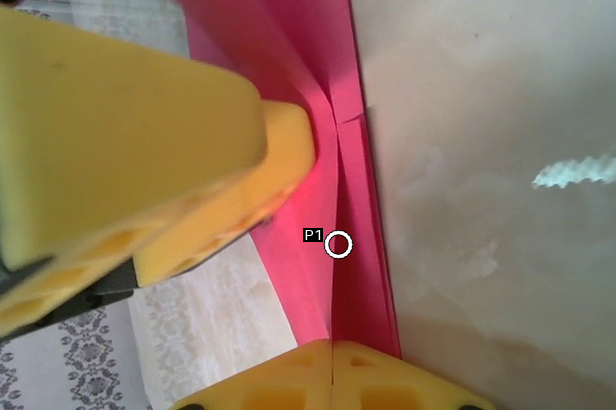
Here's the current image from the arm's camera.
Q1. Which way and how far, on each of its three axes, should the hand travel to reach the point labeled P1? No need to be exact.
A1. Right by 0 inches; up by 1 inch; forward by 0 inches.

